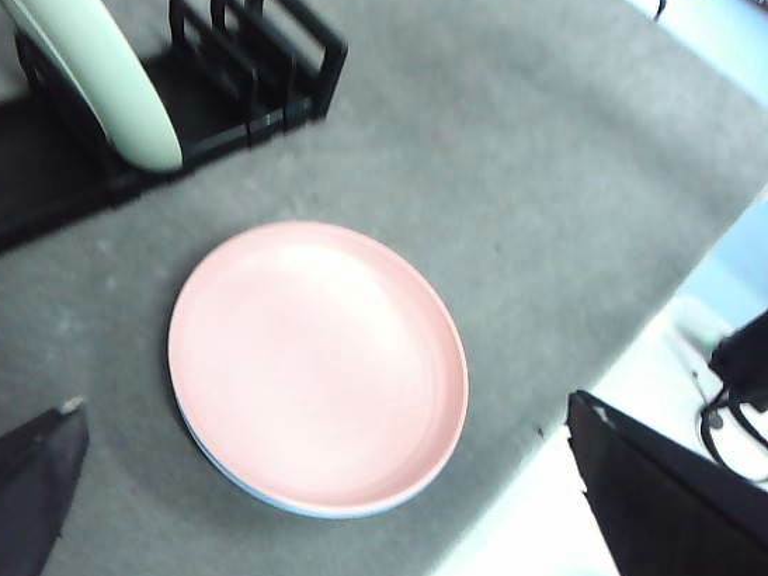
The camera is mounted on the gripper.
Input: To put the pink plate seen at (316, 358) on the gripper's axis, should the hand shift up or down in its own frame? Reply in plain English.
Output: The gripper should go down.
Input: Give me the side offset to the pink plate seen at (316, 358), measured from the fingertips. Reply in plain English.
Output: About 10mm to the left, I think.
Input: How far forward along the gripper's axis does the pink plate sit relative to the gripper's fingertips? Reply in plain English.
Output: 284mm in the pointing direction.
